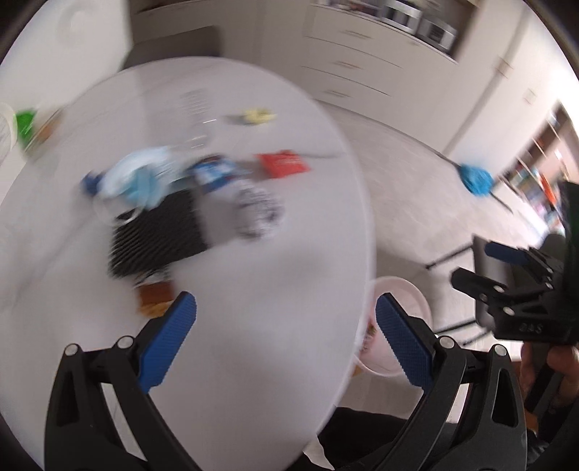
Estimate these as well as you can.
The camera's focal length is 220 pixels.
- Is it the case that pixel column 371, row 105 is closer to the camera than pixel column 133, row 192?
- Nope.
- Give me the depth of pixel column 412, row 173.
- 60.3 in.
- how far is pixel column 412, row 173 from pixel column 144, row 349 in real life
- 74.7 in.
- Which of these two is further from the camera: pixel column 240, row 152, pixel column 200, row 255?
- Pixel column 240, row 152.
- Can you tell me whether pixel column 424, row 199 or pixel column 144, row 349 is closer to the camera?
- Pixel column 144, row 349.
